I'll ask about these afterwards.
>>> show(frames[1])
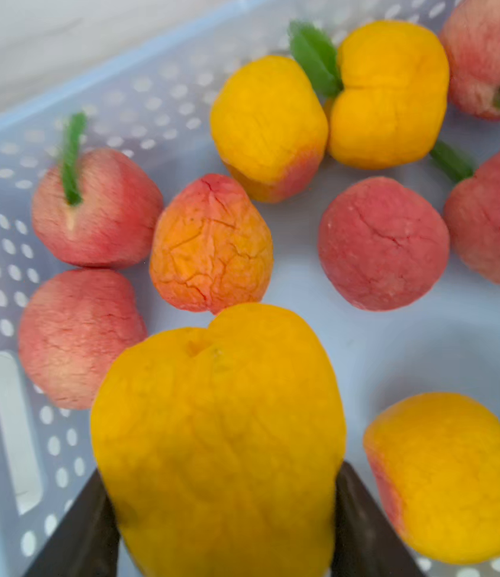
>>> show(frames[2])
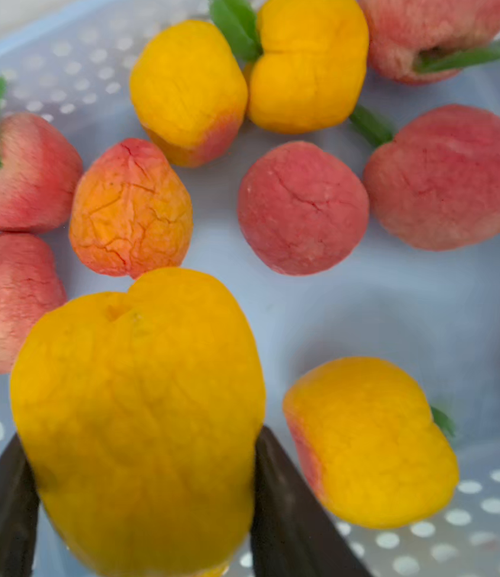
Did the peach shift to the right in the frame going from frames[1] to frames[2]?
no
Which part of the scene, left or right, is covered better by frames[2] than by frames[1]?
right
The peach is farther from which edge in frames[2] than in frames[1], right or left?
right
